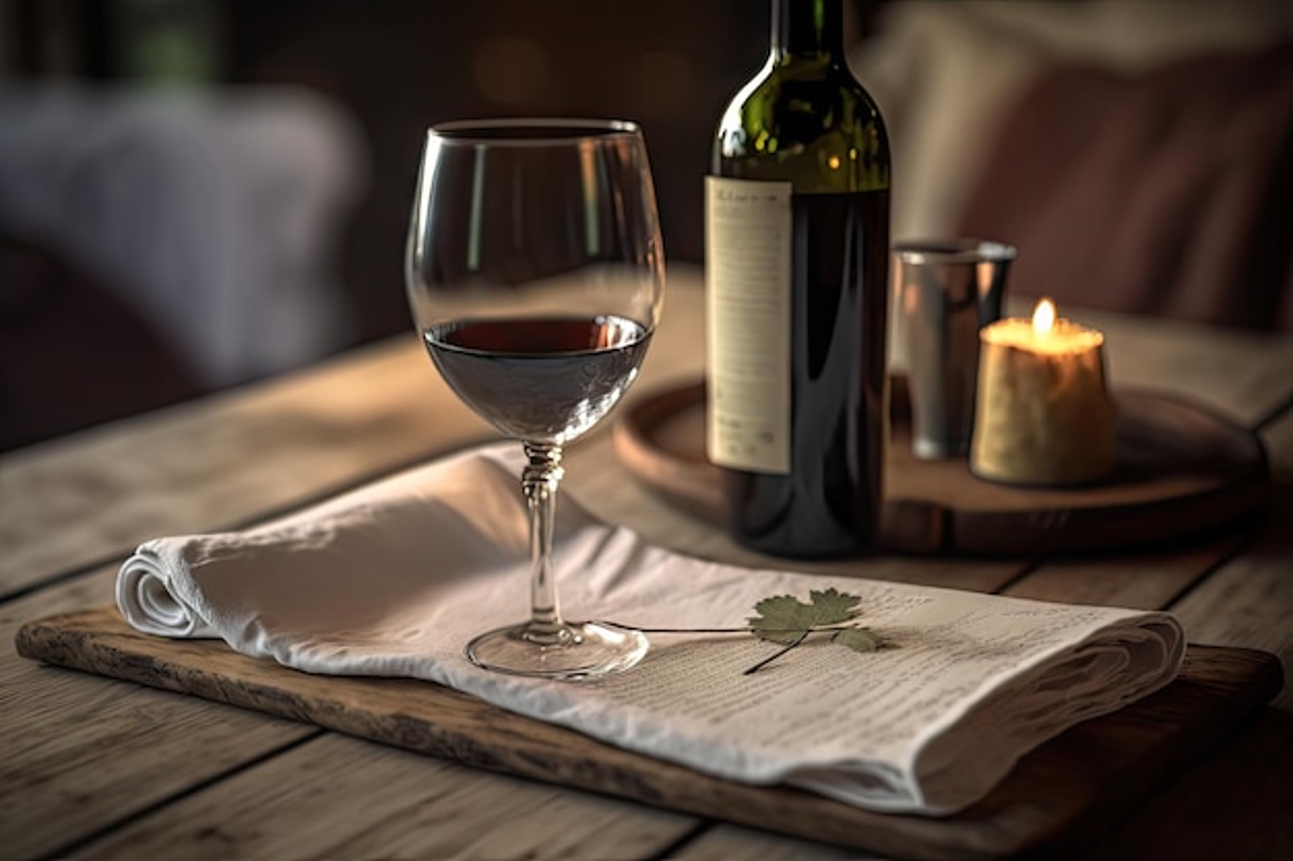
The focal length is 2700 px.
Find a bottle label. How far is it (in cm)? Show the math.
Location: (748, 323)
Endpoints: (746, 180), (752, 471)
Apparent span = √((752 - 746)² + (471 - 180)²) = 291 px
True span ≈ 12.2 cm
Depth = focal length · true span / apparent span = 2700 · 12.2 / 291 = 113.2 cm
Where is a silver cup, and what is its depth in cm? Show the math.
Location: (944, 333)
Endpoints: (934, 459), (953, 240)
Apparent span = √((953 - 934)² + (459 - 240)²) = 220 px
True span ≈ 10.5 cm
Depth = focal length · true span / apparent span = 2700 · 10.5 / 220 = 128.9 cm
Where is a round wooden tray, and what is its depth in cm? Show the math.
Location: (994, 517)
Endpoints: (622, 461), (1260, 492)
Apparent span = √((1260 - 622)² + (492 - 461)²) = 639 px
True span ≈ 28.8 cm
Depth = focal length · true span / apparent span = 2700 · 28.8 / 639 = 121.7 cm
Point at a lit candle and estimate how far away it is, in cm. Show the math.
Location: (1042, 403)
Endpoints: (1039, 302), (1046, 484)
Apparent span = √((1046 - 1039)² + (484 - 302)²) = 182 px
True span ≈ 8.2 cm
Depth = focal length · true span / apparent span = 2700 · 8.2 / 182 = 121.6 cm
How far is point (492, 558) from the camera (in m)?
1.123
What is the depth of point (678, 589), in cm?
108.5
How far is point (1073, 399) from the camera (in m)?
1.213
